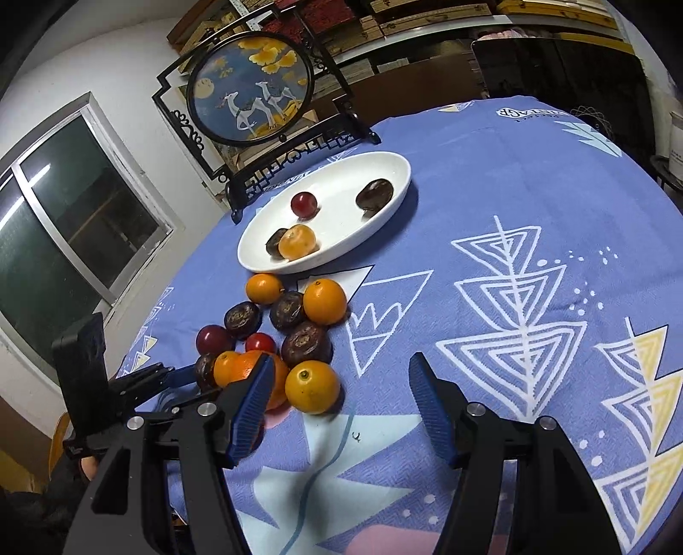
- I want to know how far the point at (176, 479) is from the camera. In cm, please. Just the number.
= 14.7
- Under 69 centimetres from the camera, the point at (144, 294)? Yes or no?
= No.
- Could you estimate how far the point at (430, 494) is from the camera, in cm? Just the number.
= 9.9
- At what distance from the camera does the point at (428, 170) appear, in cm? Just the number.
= 33.2
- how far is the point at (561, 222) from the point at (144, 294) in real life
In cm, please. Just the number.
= 153.8
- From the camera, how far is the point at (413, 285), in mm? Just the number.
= 211
